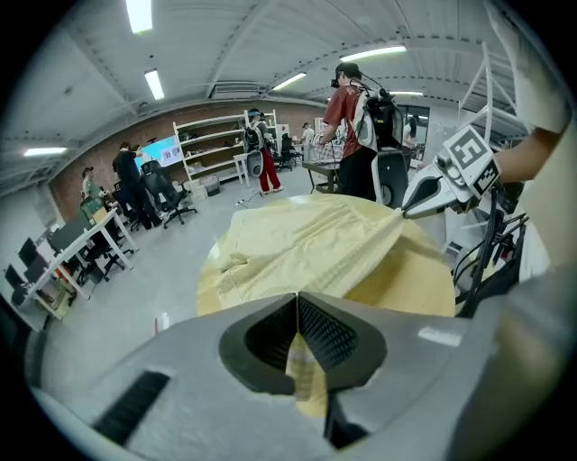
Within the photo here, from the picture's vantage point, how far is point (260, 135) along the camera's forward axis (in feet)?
6.753

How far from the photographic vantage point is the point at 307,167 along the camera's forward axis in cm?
159.9

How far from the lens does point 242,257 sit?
29.3 cm

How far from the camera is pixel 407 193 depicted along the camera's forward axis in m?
0.217

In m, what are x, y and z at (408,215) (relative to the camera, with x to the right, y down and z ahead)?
(0.216, -0.021, 0.208)

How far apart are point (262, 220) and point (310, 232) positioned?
15.7 centimetres

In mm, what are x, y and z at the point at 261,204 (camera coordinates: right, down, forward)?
(-561, -397, 2349)

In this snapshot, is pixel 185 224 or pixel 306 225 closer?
pixel 306 225

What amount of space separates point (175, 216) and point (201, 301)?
9.741ft

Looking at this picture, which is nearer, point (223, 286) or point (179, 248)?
point (223, 286)

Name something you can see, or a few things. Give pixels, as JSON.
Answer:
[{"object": "red shirt", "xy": [351, 139]}]

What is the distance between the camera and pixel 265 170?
254.3cm

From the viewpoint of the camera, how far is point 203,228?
1906 millimetres

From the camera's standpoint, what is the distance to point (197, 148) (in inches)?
128.38

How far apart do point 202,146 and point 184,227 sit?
297.4 centimetres

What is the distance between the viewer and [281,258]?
298 mm

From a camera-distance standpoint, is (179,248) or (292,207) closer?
(292,207)

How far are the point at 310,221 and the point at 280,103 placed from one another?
6.272 metres
